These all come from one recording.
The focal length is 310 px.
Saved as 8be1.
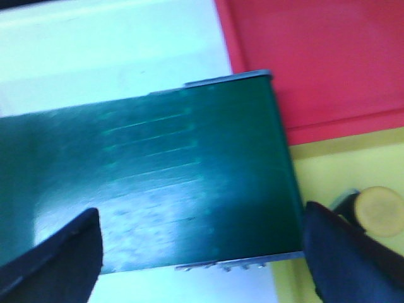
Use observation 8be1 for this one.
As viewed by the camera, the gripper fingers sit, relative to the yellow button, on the left.
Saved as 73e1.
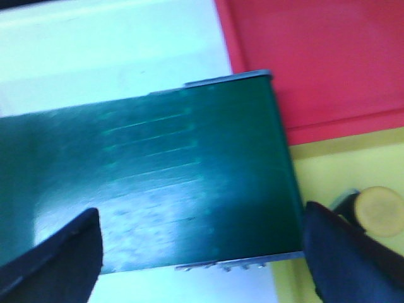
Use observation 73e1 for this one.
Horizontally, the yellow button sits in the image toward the right.
